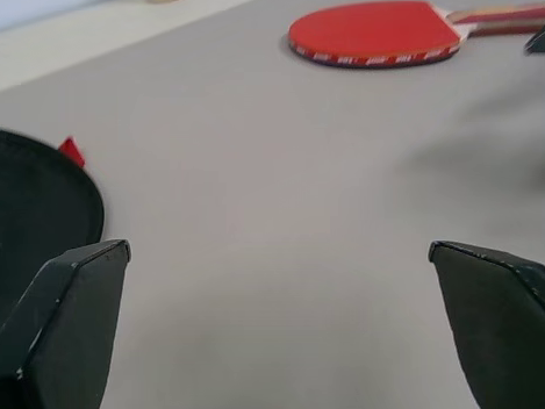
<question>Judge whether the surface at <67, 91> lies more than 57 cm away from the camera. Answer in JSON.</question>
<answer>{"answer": false}</answer>
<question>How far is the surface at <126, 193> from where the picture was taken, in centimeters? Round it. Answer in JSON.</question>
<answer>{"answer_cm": 28}</answer>
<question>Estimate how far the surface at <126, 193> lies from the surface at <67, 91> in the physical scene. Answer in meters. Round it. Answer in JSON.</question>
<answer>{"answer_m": 0.18}</answer>
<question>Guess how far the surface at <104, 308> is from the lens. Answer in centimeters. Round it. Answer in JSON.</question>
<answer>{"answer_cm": 8}</answer>
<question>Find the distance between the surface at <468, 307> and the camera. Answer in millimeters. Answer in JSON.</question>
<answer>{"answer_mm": 92}</answer>
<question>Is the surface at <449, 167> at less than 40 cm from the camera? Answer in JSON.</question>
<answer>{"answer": true}</answer>
